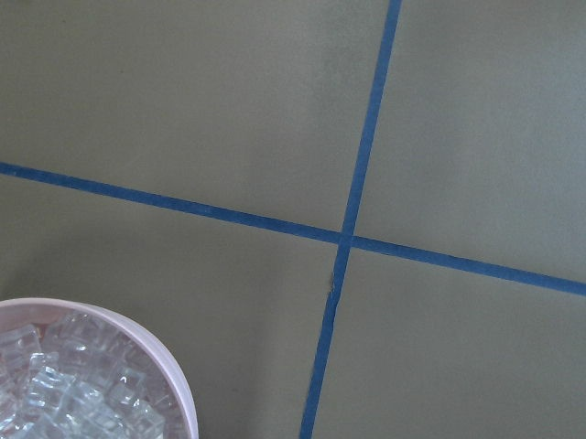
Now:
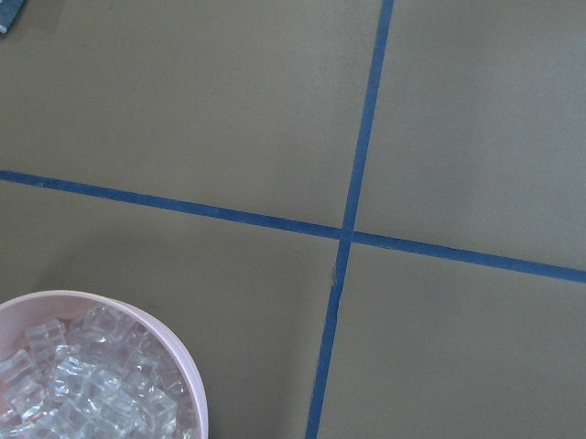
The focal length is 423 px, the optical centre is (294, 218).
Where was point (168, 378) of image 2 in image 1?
[156, 391]
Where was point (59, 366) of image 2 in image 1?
[34, 378]
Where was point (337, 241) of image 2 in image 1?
[336, 246]
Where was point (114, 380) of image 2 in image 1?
[96, 393]
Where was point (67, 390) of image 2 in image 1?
[43, 403]
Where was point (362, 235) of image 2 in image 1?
[362, 240]
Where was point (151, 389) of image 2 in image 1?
[136, 402]
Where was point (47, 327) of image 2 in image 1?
[20, 333]
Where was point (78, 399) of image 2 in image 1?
[55, 413]
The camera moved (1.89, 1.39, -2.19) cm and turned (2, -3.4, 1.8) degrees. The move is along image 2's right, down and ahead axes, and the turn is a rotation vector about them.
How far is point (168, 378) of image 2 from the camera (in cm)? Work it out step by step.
In image 1: (156, 391)
Lens distortion: small
Without the rotation = (156, 391) rotated by (-2, 3.4, -1.8) degrees = (187, 409)
Shift in y = 409 - 378 = 31 px
Pixels from centre = 409 - 218 = 191 px
Depth = (focal length * move down - pixels from centre * move ahead) / shift = (423 * 1.39 - 191 * (-2.19)) / 31 = (587.97 - (-418.29)) / 31 = 1006.26 / 31 = 32.5 cm
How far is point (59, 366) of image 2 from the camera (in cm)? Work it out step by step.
In image 1: (34, 378)
Lens distortion: small
Without the rotation = (34, 378) rotated by (-2, 3.4, -1.8) degrees = (69, 397)
Shift in y = 397 - 366 = 31 px
Pixels from centre = 397 - 218 = 179 px
Depth = (focal length * move down - pixels from centre * move ahead) / shift = (423 * 1.39 - 179 * (-2.19)) / 31 = (587.97 - (-392.01)) / 31 = 979.98 / 31 = 31.6 cm
